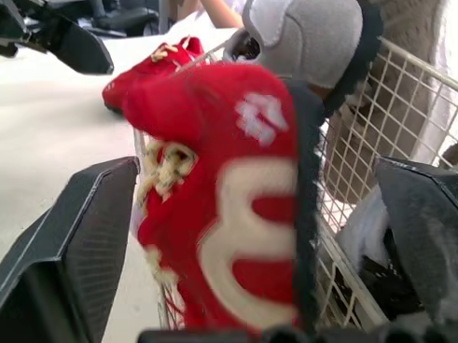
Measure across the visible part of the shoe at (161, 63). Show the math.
Physical span ≈ 15.8 cm
Endpoints: (104, 105), (197, 38)
Apparent span = √((197 − 104)² + (105 − 38)²) = 115 px
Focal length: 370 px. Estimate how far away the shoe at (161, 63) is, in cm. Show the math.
Depth = focal length × physical span ÷ apparent span = 370 × 15.8 ÷ 115 = 50.8 cm
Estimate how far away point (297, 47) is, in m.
0.17
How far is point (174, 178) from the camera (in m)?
0.11
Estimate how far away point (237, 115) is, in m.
0.10
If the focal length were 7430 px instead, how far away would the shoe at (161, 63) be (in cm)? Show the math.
Depth = focal length × physical span ÷ apparent span = 7430 × 15.8 ÷ 115 = 1020.8 cm
